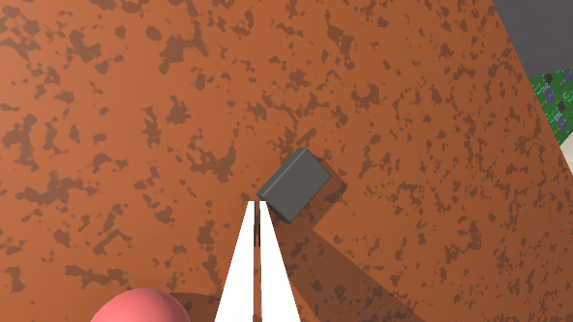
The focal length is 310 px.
Operator: Align with point (51, 100): left or right?
Robot: left
Operator: Within 1 centimetre, is the end effector aimed at the block seen at (294, 185)?
Robot: nope
Operator: Give the along-axis distance from the fingertip plane to point (366, 3). Report lengths in cm. Digits only.
Robot: 8
Operator: Operator question: is point (366, 3) on the right of the gripper?
Robot: yep
Operator: How much space is there between your fingertips and point (520, 94) (cm)? Digits only.
Robot: 21
